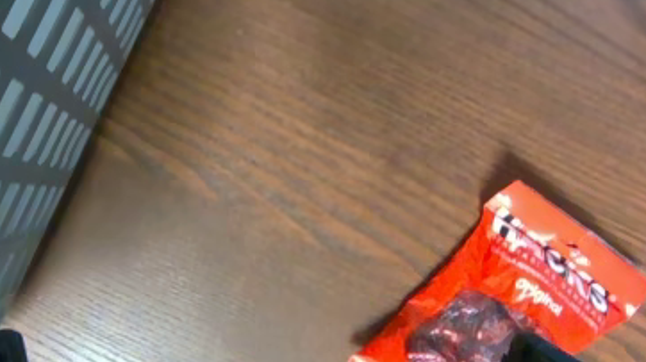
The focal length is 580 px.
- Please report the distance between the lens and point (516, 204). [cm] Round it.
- 37 cm
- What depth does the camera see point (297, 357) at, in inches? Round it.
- 15 in
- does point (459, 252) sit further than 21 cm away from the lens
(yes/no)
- yes
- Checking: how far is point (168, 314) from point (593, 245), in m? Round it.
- 0.27 m
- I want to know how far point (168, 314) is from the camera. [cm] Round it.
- 37 cm
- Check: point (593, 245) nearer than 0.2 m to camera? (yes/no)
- no
